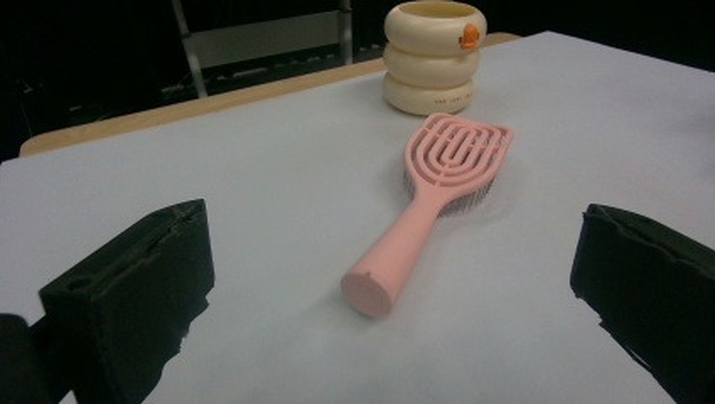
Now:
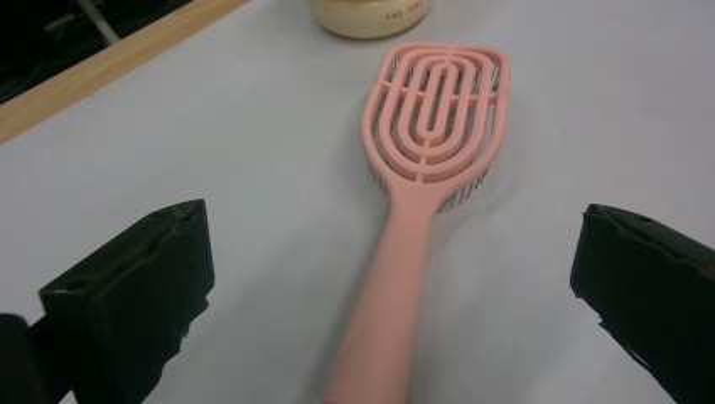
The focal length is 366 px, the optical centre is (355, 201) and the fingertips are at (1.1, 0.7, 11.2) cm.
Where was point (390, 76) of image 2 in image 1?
[430, 126]
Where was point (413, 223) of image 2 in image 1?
[427, 205]
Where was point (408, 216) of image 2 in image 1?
[424, 203]
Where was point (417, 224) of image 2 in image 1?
[429, 206]
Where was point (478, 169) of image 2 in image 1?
[479, 182]
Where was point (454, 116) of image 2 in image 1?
[468, 154]
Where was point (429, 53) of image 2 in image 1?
[460, 122]
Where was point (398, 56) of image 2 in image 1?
[437, 118]
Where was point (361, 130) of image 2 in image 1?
[404, 153]
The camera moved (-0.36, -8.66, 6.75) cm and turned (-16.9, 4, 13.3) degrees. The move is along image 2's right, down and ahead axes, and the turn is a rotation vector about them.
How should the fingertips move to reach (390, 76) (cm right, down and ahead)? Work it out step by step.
In image 1: (430, 126)
Lens distortion: small
Corrected for the turn = (430, 126) rotated by (16.9, -4, -13.3) degrees = (376, -10)
Disparity in y = -10 - 76 = -86 px
Pixels from centre = -10 - 201 = -211 px
Depth = (focal length * move down - pixels from centre * move ahead) / disparity = (366 * (-8.66) - (-211) * 6.75) / (-86) = (-3169.56 - (-1424.25)) / (-86) = -1745.31 / (-86) = 20.3 cm
Right of the camera = (x - centre x) * depth / focal length = (390 - 355) * 20.3 / 366 = 1.9 cm
Down from the camera = (y - centre y) * depth / focal length = (76 - 201) * 20.3 / 366 = -6.9 cm
From the fingertips = (right, down, depth) - fingertips = (1.9, -6.9, 20.3) - (1.1, 0.7, 11.2) = (0.8, -7.6, 9.1) cm
Between the fingers? no
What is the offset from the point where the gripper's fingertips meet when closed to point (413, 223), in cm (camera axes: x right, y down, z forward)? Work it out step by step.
In image 1: (427, 205)
Lens distortion: small
Corrected for the turn = (427, 205) rotated by (16.9, -4, -13.3) degrees = (390, 81)
Disparity in y = 81 - 223 = -142 px
Pixels from centre = 81 - 201 = -120 px
Depth = (focal length * move down - pixels from centre * move ahead) / disparity = (366 * (-8.66) - (-120) * 6.75) / (-142) = (-3169.56 - (-810)) / (-142) = -2359.56 / (-142) = 16.6 cm
Right of the camera = (x - centre x) * depth / focal length = (413 - 355) * 16.6 / 366 = 2.6 cm
Down from the camera = (y - centre y) * depth / focal length = (223 - 201) * 16.6 / 366 = 1.0 cm
From the fingertips = (right, down, depth) - fingertips = (2.6, 1.0, 16.6) - (1.1, 0.7, 11.2) = (1.5, 0.3, 5.4) cm
Between the fingers? no
